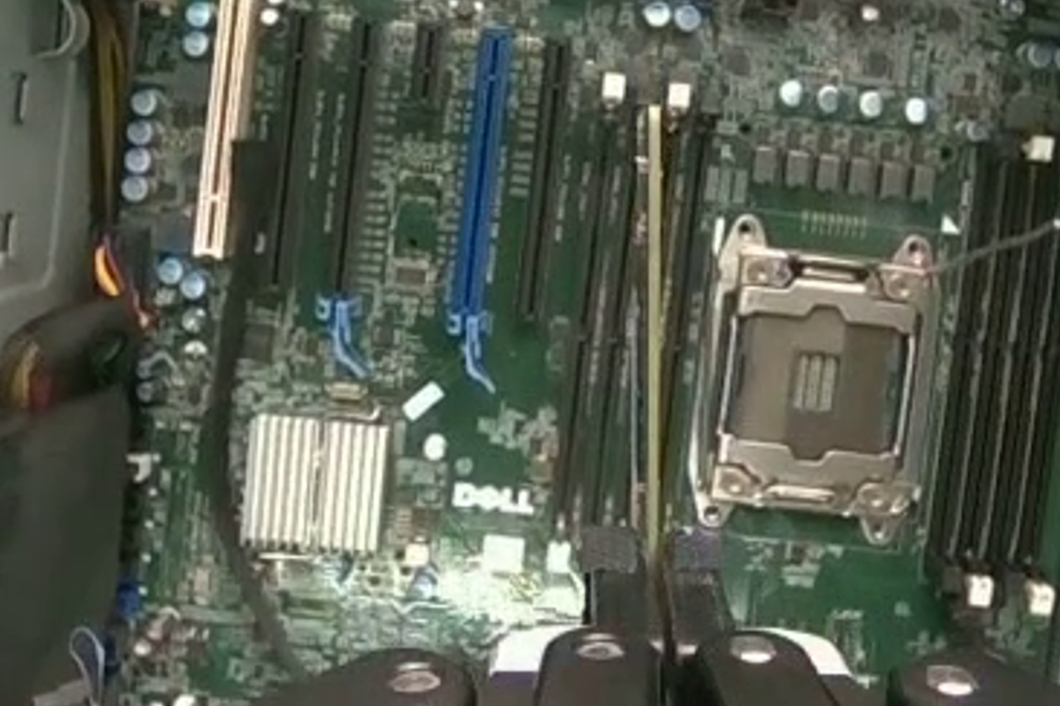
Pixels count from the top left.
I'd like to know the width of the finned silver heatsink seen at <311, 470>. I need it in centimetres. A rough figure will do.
4 centimetres.
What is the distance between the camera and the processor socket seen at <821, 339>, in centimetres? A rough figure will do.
37 centimetres.
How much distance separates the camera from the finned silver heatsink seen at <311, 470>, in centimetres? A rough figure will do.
37 centimetres.
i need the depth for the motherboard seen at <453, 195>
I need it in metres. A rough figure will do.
0.37 metres.
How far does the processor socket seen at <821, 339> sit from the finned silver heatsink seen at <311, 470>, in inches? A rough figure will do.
7 inches.
